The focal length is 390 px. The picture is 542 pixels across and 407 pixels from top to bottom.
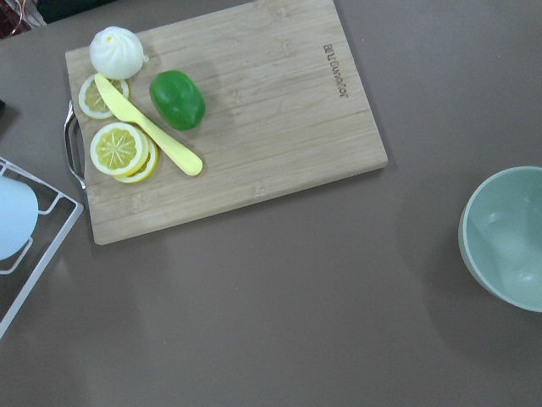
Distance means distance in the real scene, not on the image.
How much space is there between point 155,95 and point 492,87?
14.93 inches

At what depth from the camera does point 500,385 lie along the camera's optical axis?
0.38 metres

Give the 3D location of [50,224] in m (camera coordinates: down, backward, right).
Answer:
(0.020, -0.436, -0.245)

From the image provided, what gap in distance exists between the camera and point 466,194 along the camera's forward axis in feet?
1.41

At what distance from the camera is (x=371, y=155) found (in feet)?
1.40

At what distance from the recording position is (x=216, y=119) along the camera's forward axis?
0.44 meters

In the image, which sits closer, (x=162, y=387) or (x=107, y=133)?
(x=162, y=387)

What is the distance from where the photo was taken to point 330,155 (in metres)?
0.43

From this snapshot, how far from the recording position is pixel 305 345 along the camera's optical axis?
0.40 metres

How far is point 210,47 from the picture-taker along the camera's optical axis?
0.46 meters

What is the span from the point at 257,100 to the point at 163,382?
31.6 centimetres

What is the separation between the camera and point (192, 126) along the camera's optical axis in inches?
16.53

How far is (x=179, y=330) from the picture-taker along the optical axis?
0.41 m

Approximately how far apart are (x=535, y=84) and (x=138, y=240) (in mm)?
486

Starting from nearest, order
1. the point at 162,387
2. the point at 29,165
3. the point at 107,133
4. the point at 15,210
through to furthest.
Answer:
the point at 15,210 → the point at 162,387 → the point at 107,133 → the point at 29,165

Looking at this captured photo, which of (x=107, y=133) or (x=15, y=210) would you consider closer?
(x=15, y=210)

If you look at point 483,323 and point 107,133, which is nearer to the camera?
point 483,323

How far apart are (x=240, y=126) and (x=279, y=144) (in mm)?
48

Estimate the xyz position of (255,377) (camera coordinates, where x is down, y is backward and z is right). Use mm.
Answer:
(173, -396, -16)

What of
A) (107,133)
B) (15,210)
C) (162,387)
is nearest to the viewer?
(15,210)

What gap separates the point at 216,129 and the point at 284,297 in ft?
0.65

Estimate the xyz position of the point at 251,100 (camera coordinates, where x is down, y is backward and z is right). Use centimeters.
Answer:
(-11.9, -44.7, -2.2)

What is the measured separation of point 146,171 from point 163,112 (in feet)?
0.22
